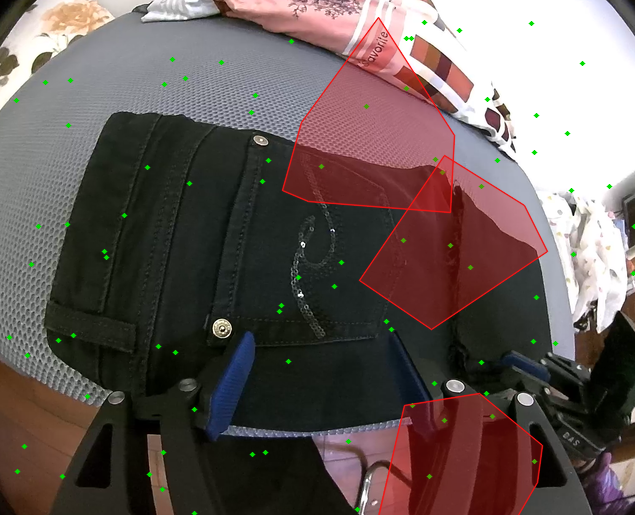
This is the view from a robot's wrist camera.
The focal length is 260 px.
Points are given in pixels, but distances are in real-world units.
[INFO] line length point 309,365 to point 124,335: 3.8in.
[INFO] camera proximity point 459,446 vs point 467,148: Point 459,446.
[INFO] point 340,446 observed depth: 23.2in.
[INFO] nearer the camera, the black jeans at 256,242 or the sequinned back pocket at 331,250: The black jeans.
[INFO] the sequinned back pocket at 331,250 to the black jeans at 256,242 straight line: 1.8in.
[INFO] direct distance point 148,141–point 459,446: 7.3in.
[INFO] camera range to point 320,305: 5.7in.
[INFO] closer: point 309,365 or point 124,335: Point 124,335.
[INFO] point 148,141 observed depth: 4.4in.
